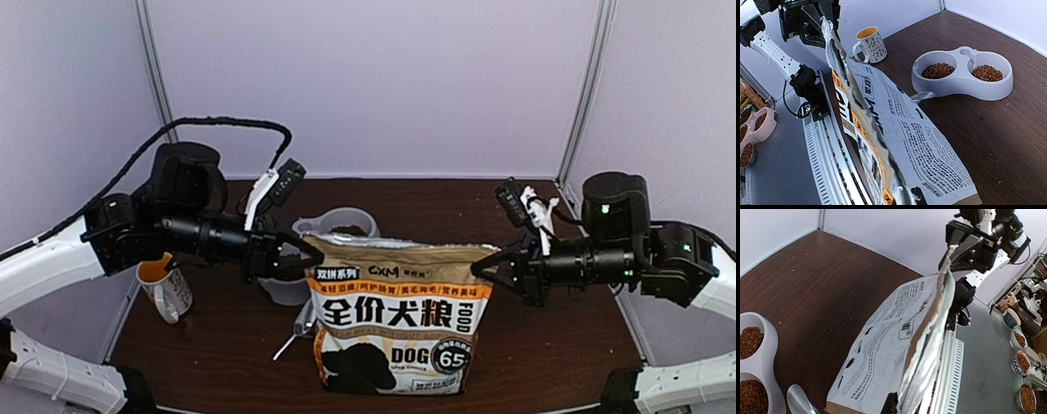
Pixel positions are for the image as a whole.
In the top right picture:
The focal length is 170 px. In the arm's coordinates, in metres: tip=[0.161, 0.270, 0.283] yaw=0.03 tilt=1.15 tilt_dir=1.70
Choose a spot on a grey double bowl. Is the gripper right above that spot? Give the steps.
Grey double bowl: pixel (963, 89)
Going straight down, the gripper lands at: (909, 194)
Offset right in the picture ≈ 0.099 m
Offset up in the picture ≈ 0.300 m
Picture right, in the arm's axes = (cos(yaw), sin(yaw)) = (cos(0.03), sin(0.03)) = (1.000, 0.030)
Picture up, in the arm's axes = (-sin(yaw), cos(yaw)) = (-0.030, 1.000)
Move = offset right * picture right + offset up * picture up = 0.099 * (1.000, 0.030) + 0.300 * (-0.030, 1.000) = (0.090, 0.303) m
New position = tip + move = (0.161, 0.270) + (0.090, 0.303) = (0.251, 0.573) m
Length of the move = sqrt(0.090^2 + 0.303^2) = 0.316 m
Lined up (within 0.02 m)? 0.316 >= 0.02, so no
